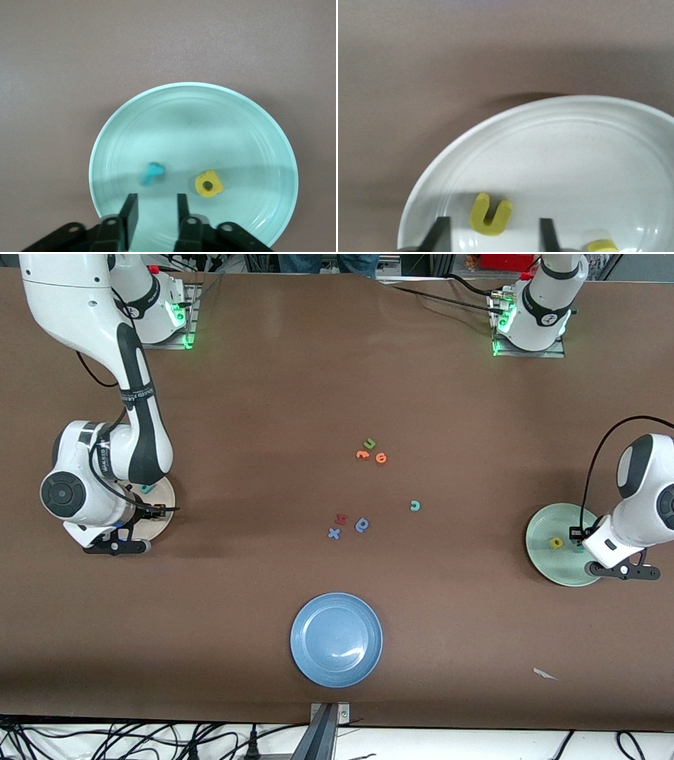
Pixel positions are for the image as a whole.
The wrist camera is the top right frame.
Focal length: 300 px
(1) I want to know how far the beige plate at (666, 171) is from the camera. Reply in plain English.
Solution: The z-distance from the camera to the beige plate at (666, 171) is 0.176 m.
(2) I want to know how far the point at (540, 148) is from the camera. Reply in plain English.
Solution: The z-distance from the camera to the point at (540, 148) is 0.173 m.
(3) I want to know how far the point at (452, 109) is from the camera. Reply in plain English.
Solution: The z-distance from the camera to the point at (452, 109) is 0.170 m.
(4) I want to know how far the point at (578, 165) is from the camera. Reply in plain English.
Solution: The z-distance from the camera to the point at (578, 165) is 0.178 m.
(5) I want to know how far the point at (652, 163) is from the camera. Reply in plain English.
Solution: The z-distance from the camera to the point at (652, 163) is 0.175 m.
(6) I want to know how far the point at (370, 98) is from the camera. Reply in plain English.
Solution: The z-distance from the camera to the point at (370, 98) is 0.168 m.
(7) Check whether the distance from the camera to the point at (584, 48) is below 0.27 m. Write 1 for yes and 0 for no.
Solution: 1
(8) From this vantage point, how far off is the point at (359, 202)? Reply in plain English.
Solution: From the viewpoint of this photo, the point at (359, 202) is 0.189 m away.
